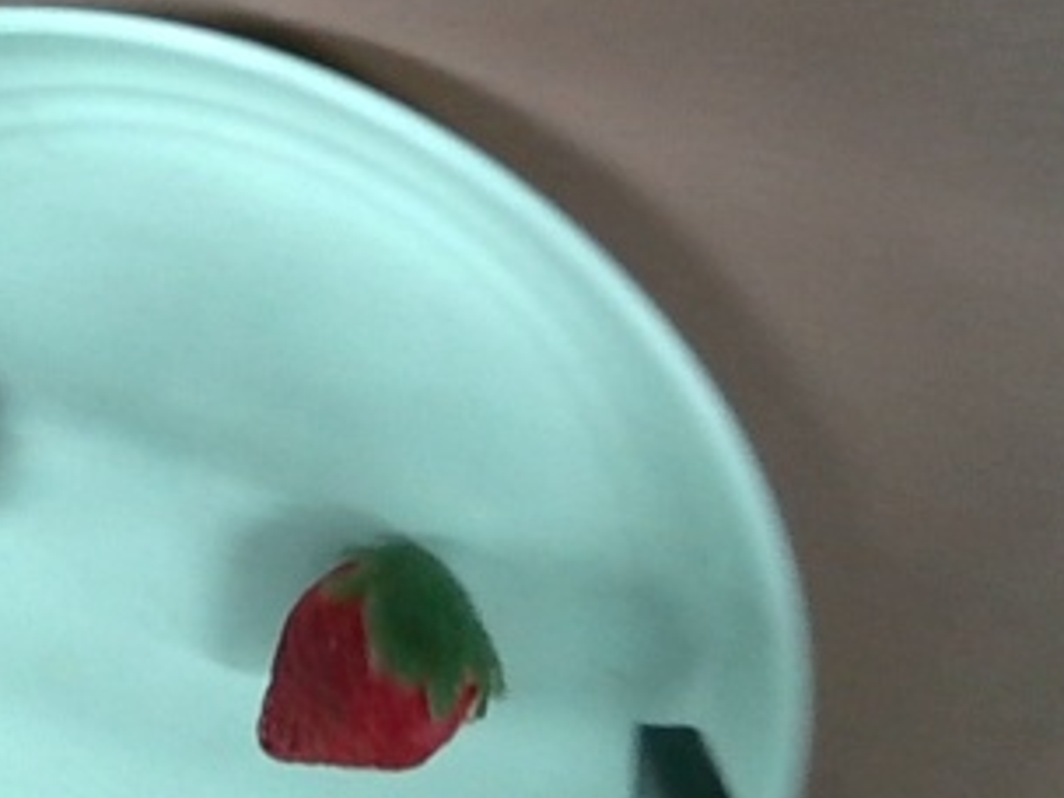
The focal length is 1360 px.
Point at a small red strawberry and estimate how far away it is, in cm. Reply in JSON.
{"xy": [386, 663], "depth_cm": 19.0}
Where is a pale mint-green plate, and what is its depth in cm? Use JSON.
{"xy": [260, 327], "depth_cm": 19.7}
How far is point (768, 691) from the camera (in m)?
0.183
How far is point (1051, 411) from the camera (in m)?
0.188
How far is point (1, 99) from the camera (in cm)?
18.3
